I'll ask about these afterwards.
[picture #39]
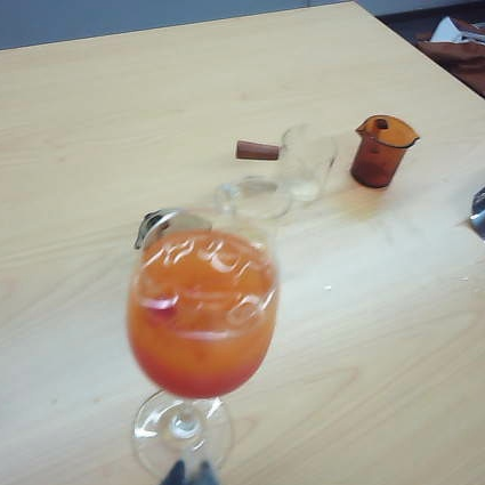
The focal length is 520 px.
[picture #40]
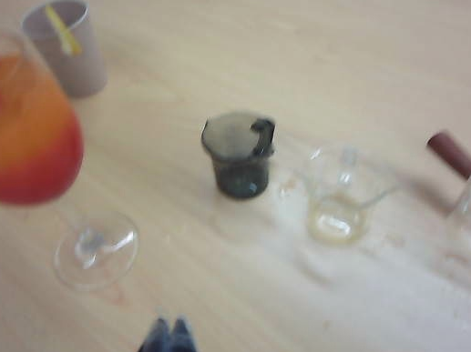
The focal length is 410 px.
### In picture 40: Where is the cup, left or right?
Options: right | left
left

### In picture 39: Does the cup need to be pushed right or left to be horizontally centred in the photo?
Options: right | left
left

